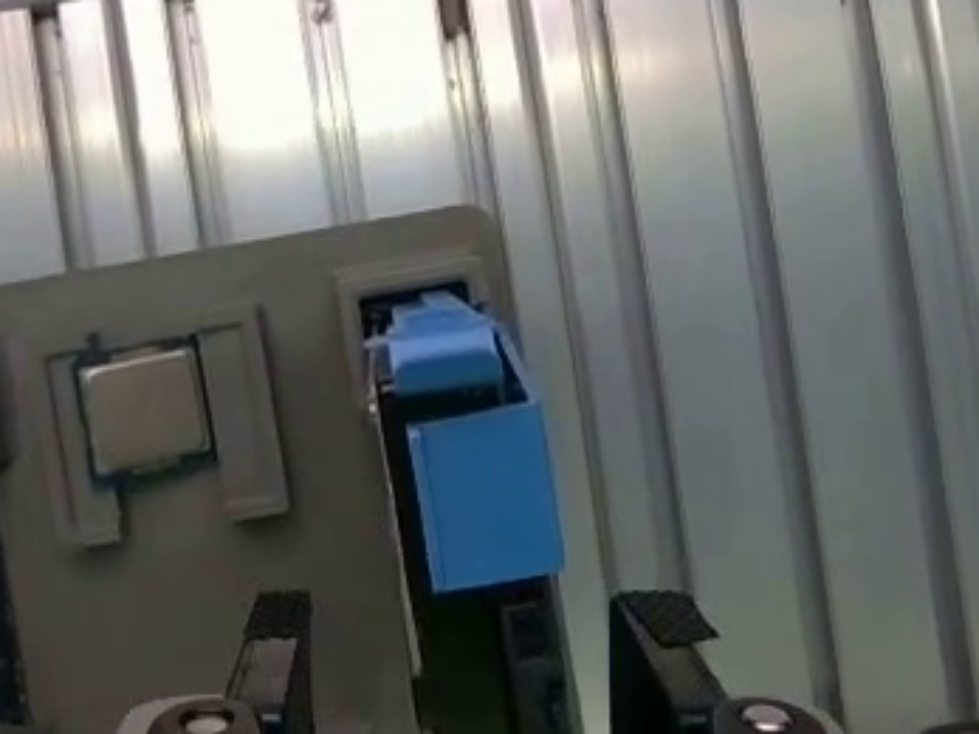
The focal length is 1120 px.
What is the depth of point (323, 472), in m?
0.318
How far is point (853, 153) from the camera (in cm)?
33.5
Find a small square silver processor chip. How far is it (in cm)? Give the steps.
Position in the image: (142, 410)
Edge pixels: (133, 350), (157, 469)
Size in the image = sqrt((157 - 133)**2 + (469 - 350)**2) = 121 px
Actual size ~ 3.4 cm
Depth = focal length * actual size / size in the image = 1120 * 3.4 / 121 = 31.5 cm
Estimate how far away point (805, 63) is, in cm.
33.6
